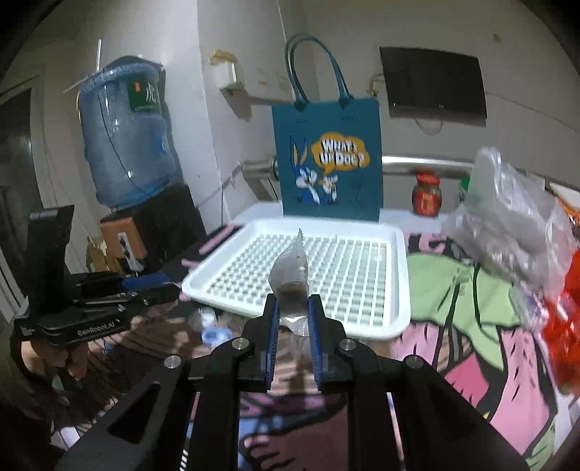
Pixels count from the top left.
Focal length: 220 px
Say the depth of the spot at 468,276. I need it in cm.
27.7cm
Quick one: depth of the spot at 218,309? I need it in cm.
30.4cm
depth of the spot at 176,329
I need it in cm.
27.8cm
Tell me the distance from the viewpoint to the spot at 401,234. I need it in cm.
36.9cm
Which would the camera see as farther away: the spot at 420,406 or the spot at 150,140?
the spot at 150,140
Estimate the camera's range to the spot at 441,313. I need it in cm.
23.7cm
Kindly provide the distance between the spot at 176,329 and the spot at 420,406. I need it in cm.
32.3cm
